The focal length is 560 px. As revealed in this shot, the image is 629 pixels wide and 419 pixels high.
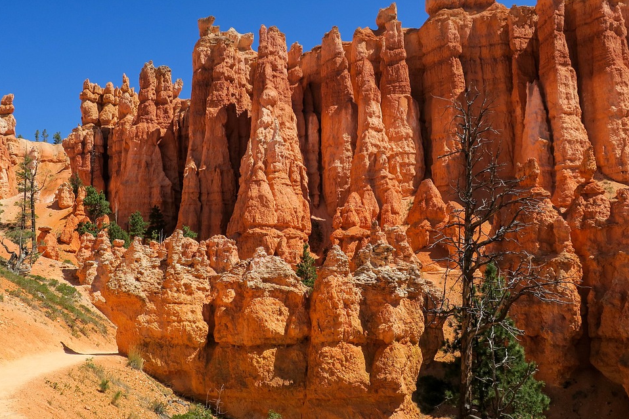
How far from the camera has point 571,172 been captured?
132ft

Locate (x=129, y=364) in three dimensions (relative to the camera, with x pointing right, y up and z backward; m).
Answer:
(-4.65, -3.89, -13.87)

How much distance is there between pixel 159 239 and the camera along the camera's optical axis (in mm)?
48972

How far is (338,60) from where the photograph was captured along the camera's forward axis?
1966 inches

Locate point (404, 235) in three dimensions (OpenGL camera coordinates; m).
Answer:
(4.87, -1.39, -30.95)

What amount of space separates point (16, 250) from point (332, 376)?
114ft

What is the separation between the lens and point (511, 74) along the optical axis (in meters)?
47.4

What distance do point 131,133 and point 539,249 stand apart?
1634 inches

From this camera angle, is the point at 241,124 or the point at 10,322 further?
the point at 241,124

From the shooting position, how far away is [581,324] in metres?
23.8

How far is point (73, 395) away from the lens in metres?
10.8

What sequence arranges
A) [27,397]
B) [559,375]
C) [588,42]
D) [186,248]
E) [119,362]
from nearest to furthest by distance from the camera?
[27,397] < [119,362] < [559,375] < [186,248] < [588,42]

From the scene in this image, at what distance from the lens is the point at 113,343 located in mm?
24012

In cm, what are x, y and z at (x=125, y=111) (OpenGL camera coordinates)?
(-2107, 1092, -6170)

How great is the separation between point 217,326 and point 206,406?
1993mm

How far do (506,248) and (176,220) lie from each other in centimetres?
3342

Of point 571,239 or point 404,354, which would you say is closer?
point 404,354

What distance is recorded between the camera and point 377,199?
44.0m

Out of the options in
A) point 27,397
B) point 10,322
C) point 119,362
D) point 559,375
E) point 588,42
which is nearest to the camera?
point 27,397

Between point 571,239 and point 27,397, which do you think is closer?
point 27,397

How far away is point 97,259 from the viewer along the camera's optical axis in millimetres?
37358

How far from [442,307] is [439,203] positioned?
99.1 ft

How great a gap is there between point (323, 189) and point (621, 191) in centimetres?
2690
